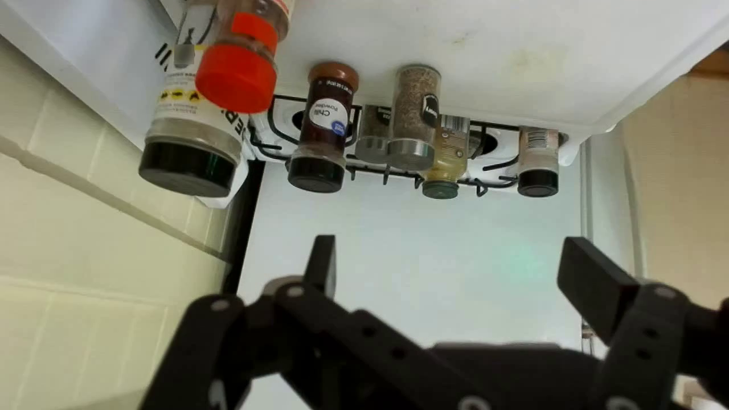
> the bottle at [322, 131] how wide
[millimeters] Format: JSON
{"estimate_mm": 42}
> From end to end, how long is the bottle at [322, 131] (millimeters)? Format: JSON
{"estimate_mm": 121}
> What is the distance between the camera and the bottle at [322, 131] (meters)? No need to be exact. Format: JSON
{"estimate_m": 0.37}
